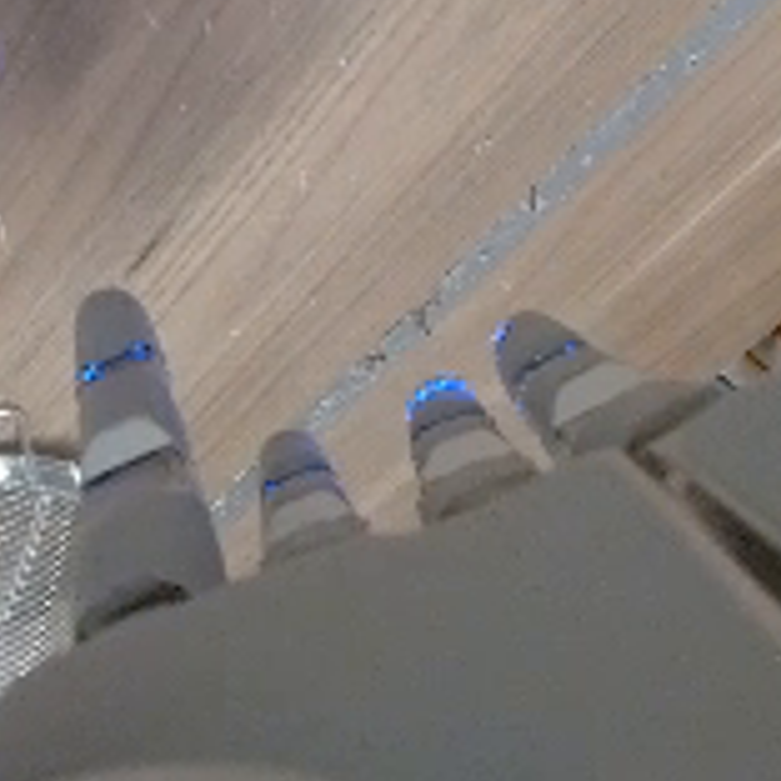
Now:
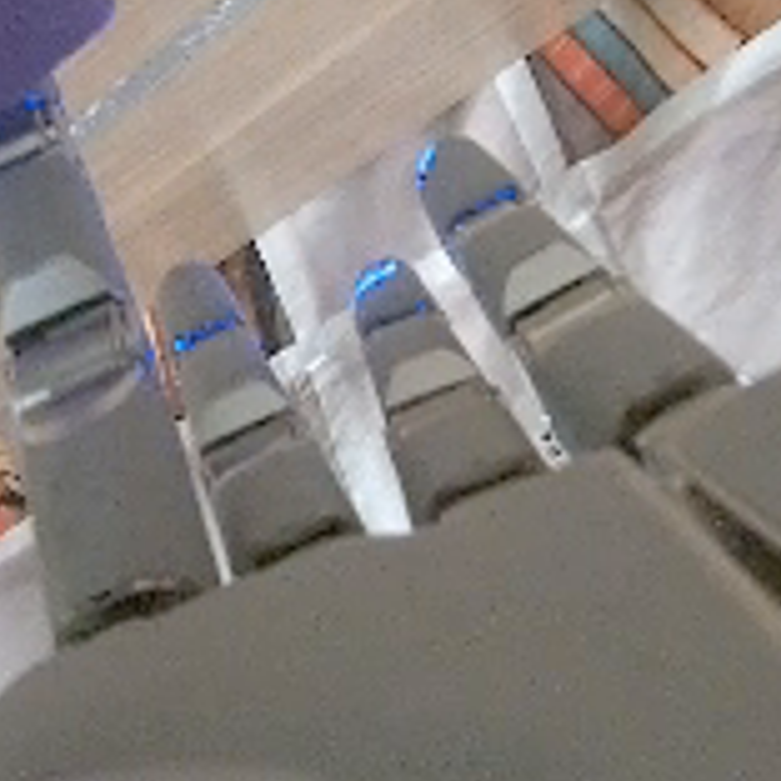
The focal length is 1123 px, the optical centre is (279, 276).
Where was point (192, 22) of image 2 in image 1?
[299, 420]
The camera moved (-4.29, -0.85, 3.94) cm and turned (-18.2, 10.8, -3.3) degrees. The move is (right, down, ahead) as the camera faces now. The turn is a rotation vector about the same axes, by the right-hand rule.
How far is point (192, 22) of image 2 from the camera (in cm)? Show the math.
Match in image 1: (299, 420)
Lens distortion: small, but non-square pixels can throw off triangulation
Estimated depth ≈ 38.5 cm
